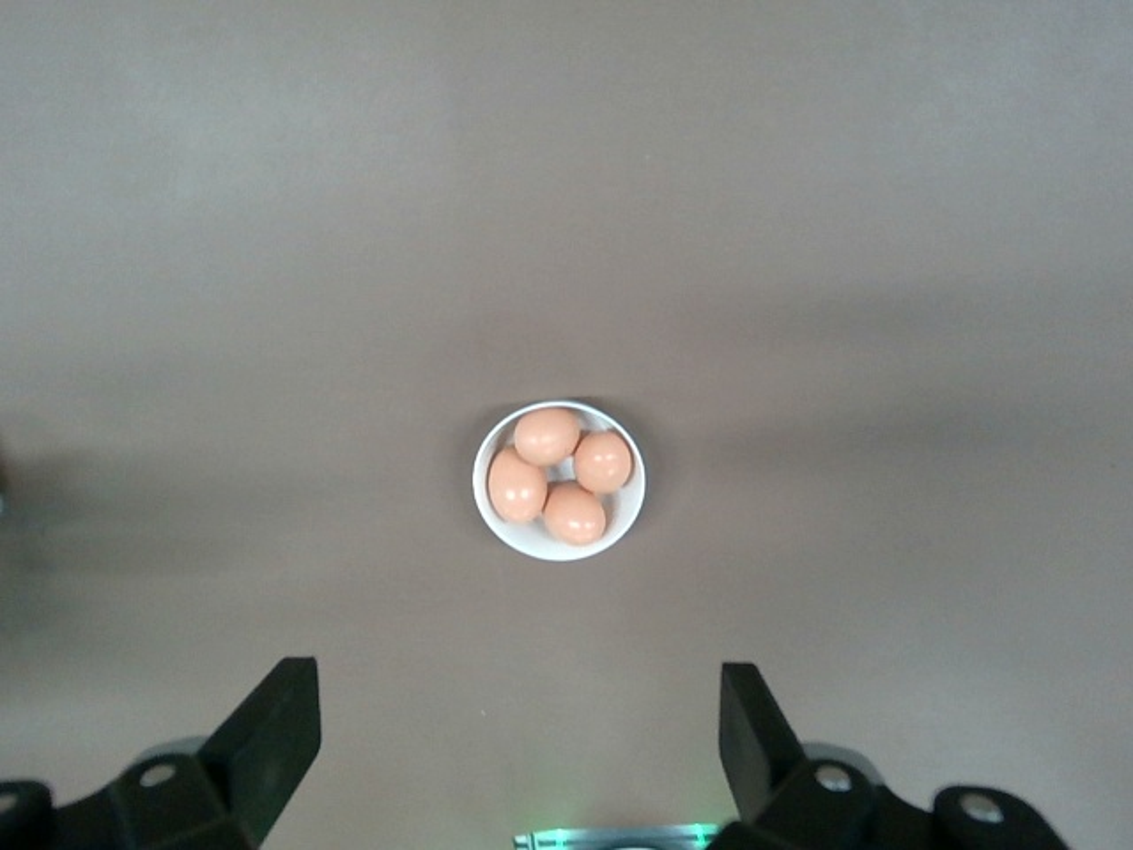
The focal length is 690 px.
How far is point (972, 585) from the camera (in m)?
0.55
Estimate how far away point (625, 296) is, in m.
0.48
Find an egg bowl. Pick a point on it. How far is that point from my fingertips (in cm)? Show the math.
Where the fingertips would meet: at (525, 677), depth ≈ 16.4 cm
Egg bowl: at (528, 539), depth ≈ 49.8 cm
Ahead = object depth − fingertip depth = 49.8 − 16.4 = 33.4 cm
Right of the fingertips ≈ -2.0 cm
Down from the fingertips ≈ 2.1 cm
Straight-line distance = √(ahead² + right² + down²) = √(33.4² + (-2.0)² + 2.1²) = 33.5 cm
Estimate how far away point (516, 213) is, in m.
0.46
